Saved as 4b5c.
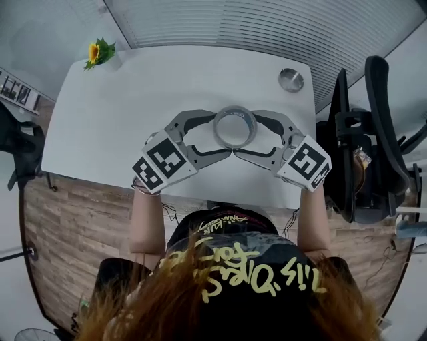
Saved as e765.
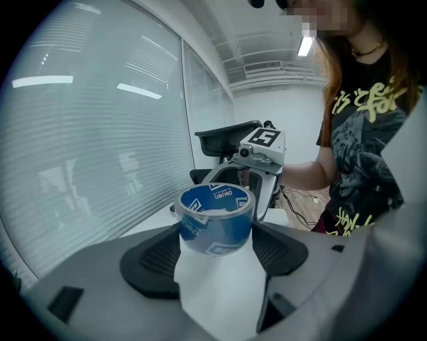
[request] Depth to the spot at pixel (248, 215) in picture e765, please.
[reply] 8.1 centimetres
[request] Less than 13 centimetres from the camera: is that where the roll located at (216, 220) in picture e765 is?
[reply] yep
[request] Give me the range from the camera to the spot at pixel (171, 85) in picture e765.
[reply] 56.4 centimetres
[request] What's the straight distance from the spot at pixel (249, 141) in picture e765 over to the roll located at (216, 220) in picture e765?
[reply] 18.2 centimetres
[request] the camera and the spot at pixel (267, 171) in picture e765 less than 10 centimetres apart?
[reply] nope
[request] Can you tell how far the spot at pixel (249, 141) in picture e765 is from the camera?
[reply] 20.5 centimetres
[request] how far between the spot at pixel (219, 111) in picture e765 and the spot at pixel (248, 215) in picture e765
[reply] 165.5 centimetres
